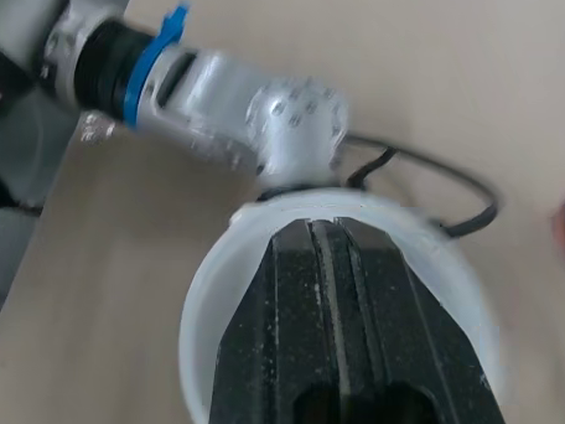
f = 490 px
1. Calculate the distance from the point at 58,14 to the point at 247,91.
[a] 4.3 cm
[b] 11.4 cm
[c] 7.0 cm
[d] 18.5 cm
[b]
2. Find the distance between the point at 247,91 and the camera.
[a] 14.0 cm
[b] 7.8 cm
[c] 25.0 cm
[c]
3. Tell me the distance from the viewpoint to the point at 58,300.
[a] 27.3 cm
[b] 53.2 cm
[a]
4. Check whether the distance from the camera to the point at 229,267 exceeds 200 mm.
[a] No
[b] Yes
[a]
